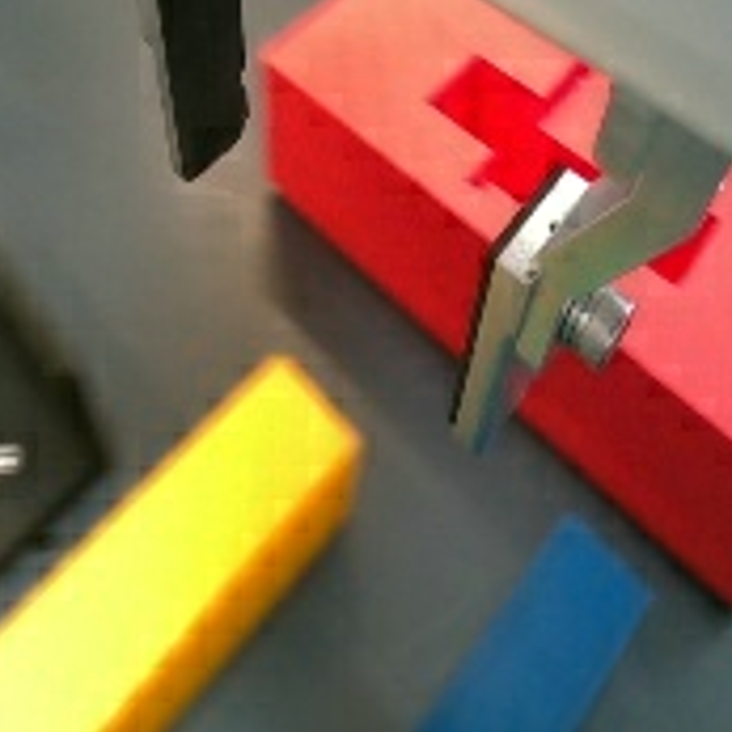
- Length of the straight line joining the surface at 213,6 and the surface at 200,302? I need it in centimetres.
- I'd say 15.0cm.
- how about the surface at 99,340, is it farther than 63cm from the camera
(yes/no)
- No.
- So how much further back is the surface at 200,302 than the surface at 213,6, then? I need it in centimetres.
- The surface at 200,302 sits 14.0cm further back.
- Quick one: depth of the surface at 112,188? I need it in centimetres.
- I'd estimate 30.5cm.
- What's the extra depth of the surface at 285,188 beyond the surface at 526,700? I need it in centimetres.
- The surface at 285,188 sits 11.6cm further back.
